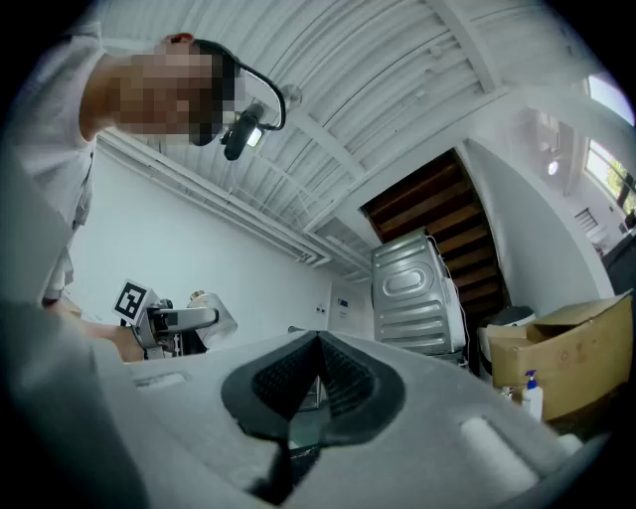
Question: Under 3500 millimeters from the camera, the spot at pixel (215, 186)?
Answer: yep

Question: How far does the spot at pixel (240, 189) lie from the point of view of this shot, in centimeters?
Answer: 177.4

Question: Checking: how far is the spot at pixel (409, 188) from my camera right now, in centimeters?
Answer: 144.3

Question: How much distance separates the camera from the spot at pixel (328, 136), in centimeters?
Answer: 123.2

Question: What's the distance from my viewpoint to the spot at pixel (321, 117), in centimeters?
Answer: 114.1

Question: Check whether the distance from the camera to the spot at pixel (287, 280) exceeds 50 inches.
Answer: yep

